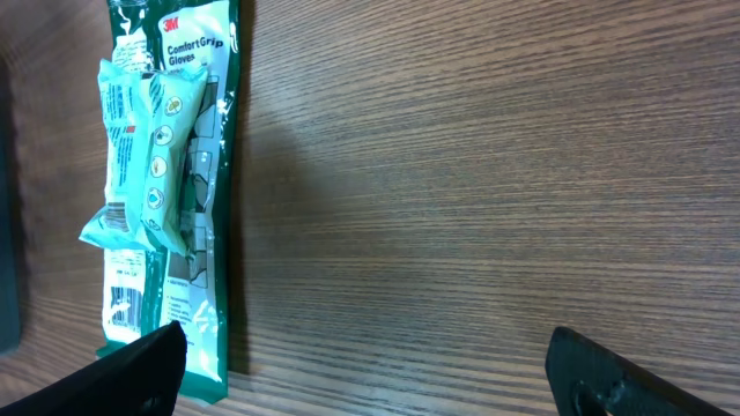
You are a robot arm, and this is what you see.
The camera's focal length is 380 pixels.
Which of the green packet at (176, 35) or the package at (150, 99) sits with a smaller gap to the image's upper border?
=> the green packet
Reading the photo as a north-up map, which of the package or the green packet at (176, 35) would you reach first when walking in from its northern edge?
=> the green packet
